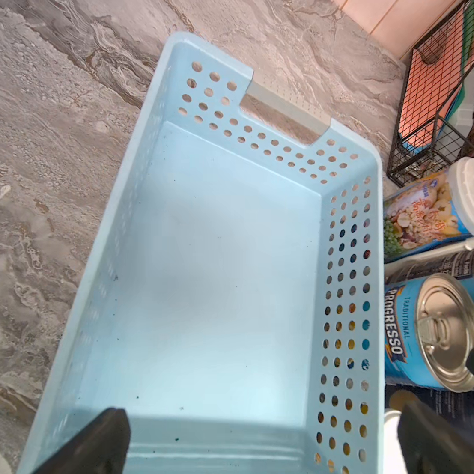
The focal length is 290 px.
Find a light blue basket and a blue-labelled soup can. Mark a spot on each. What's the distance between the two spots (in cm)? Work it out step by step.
Light blue basket: at (224, 332), depth ≈ 24.9 cm
Blue-labelled soup can: at (430, 311), depth ≈ 22.1 cm
Offset in the image plane ≈ 16.3 cm
Depth offset = 24.9 - 22.1 = 2.8 cm
Total distance = √(offset in the image plane² + depth offset²) = √(16.3² + 2.8²) = 16.5 cm
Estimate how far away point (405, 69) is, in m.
0.51
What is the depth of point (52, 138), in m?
0.23
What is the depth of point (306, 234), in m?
0.31
